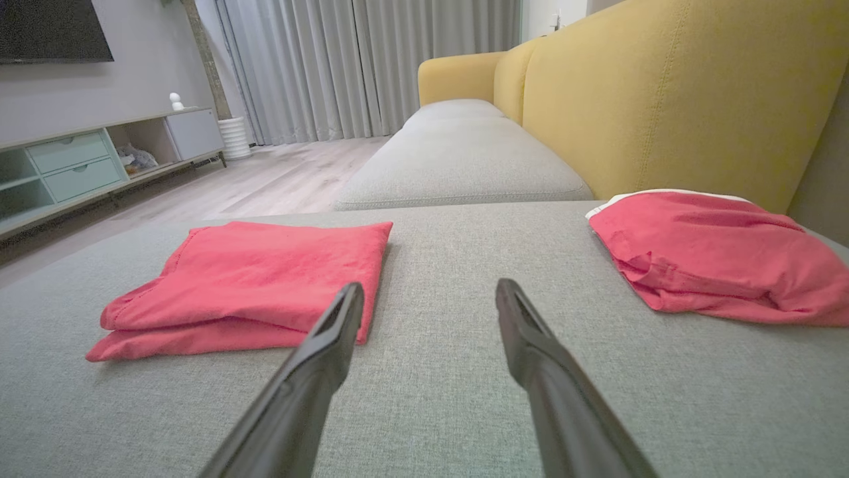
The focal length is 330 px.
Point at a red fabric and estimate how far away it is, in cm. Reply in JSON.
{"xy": [240, 294], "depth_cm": 25.4}
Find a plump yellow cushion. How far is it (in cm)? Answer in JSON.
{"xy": [682, 87], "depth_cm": 48.1}
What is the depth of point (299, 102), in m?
3.609
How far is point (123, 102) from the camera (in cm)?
228.0
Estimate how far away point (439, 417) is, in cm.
18.8
